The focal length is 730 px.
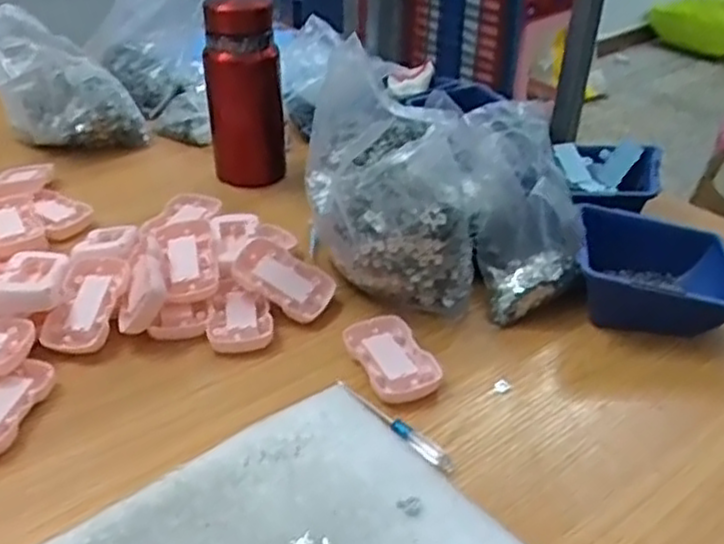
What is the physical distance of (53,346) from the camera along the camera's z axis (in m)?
0.591

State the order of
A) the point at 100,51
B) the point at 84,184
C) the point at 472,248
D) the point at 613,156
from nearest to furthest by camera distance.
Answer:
the point at 472,248, the point at 613,156, the point at 84,184, the point at 100,51

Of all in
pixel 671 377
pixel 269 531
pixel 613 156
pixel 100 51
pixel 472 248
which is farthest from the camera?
pixel 100 51

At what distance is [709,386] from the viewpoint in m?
0.567

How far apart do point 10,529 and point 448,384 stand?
31.9cm

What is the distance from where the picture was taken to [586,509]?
484mm

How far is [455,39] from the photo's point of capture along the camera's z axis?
1706 mm

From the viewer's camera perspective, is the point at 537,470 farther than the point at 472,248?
No

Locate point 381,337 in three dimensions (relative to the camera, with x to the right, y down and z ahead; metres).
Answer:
(0.016, 0.053, 0.598)

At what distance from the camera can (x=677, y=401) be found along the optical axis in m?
0.555

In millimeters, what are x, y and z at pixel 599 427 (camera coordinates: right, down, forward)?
(174, 114, 537)

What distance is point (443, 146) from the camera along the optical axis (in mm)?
609

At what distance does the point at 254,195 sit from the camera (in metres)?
0.822

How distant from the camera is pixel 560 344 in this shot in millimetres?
610

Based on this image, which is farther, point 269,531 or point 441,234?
point 441,234

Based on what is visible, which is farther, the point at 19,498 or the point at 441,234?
the point at 441,234

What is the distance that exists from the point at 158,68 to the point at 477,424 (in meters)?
0.672

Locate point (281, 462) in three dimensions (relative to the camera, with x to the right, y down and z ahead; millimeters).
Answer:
(-55, 131, 504)

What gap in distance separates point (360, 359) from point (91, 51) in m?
0.677

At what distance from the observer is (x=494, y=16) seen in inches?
62.82

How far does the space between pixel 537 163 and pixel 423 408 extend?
23.4 cm

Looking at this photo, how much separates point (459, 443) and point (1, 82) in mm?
630

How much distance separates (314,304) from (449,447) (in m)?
0.187
